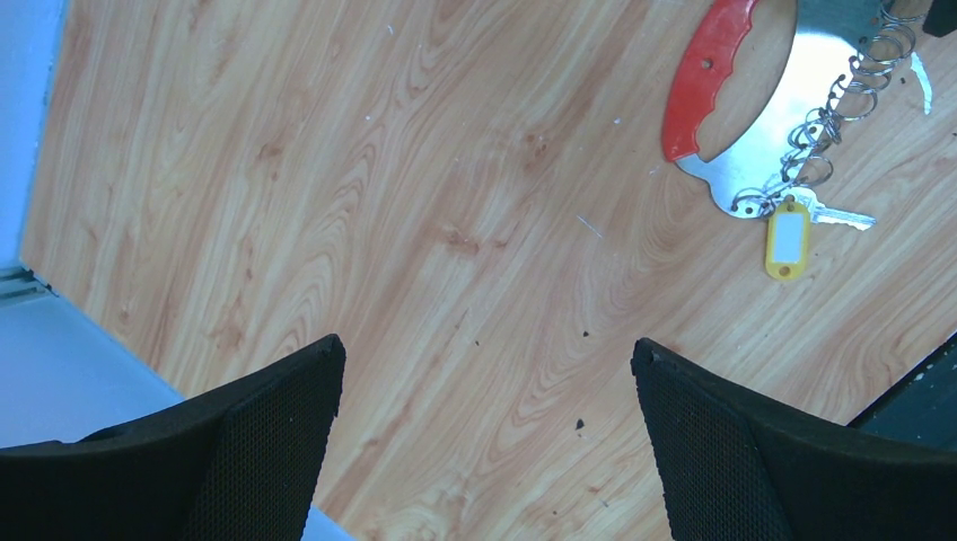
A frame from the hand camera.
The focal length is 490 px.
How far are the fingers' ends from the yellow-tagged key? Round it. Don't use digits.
twenty-four centimetres
